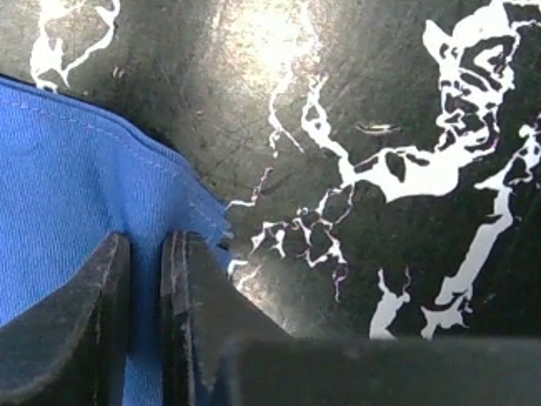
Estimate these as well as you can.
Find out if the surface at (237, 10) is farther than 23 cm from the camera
no
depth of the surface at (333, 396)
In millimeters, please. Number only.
33
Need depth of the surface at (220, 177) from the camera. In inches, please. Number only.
6.1
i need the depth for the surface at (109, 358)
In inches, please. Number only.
3.4
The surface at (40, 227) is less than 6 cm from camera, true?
no
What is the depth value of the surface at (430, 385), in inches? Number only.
1.4
